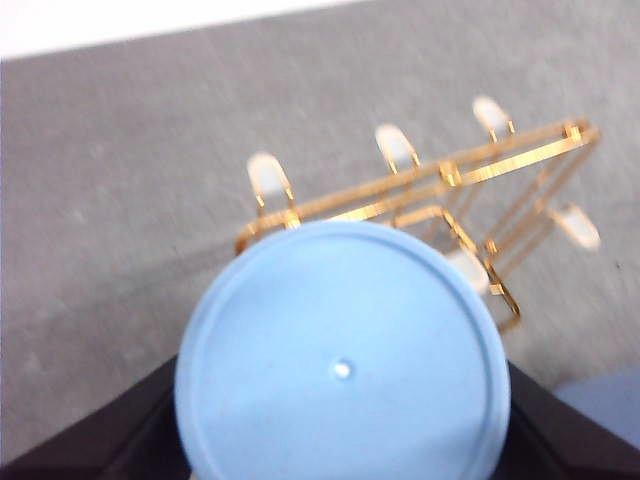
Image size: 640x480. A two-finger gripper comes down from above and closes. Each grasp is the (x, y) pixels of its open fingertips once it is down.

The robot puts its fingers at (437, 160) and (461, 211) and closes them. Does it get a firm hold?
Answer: Yes

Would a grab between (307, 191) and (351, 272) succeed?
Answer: No

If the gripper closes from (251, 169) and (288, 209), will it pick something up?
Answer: No

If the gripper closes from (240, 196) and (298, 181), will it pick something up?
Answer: Yes

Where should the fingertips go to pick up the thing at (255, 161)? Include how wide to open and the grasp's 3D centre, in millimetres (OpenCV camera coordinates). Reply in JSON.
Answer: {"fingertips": [[240, 186], [291, 174]], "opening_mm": 51, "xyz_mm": [-65, -58, 440]}

